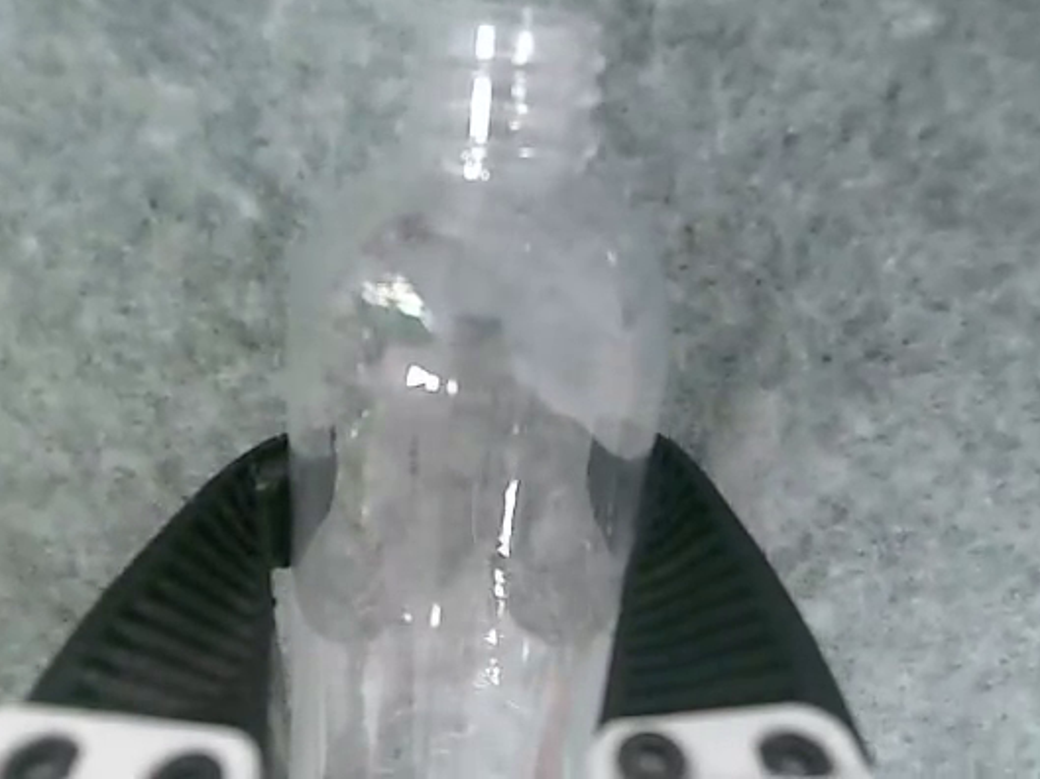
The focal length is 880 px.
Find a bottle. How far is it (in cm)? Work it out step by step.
Position in the image: (476, 315)
Opposite edges: (289, 393), (661, 393)
Span in the image = 661 - 289 = 372 px
Physical span ≈ 5.2 cm
Depth = focal length × physical span / span in the image = 880 × 5.2 / 372 = 12.3 cm
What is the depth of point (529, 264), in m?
0.113
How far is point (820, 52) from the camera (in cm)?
11.4
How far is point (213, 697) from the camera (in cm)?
8.5
